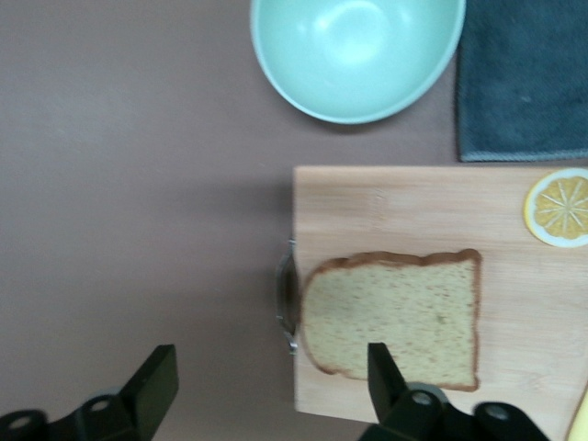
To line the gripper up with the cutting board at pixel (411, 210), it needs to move 0.104m right.
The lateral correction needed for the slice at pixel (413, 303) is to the right.
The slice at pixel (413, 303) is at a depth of 0.282m.
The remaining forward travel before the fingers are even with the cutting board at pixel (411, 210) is 0.126m.
